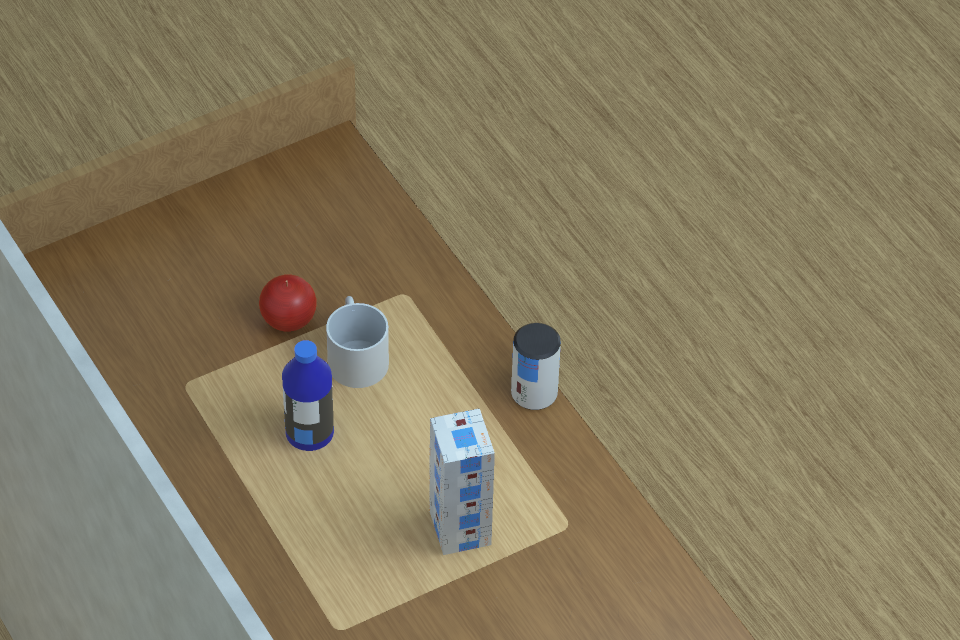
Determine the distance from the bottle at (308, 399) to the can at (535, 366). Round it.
About 0.3 m
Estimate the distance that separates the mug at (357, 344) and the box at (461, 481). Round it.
About 0.4 m
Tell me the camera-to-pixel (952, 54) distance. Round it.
About 5.3 m
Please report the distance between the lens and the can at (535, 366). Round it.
About 3.8 m
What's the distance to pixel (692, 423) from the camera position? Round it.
About 4.7 m
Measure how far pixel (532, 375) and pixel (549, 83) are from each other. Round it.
About 1.5 m
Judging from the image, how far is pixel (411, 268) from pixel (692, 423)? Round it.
About 0.9 m
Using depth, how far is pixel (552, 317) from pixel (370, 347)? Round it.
About 1.1 m
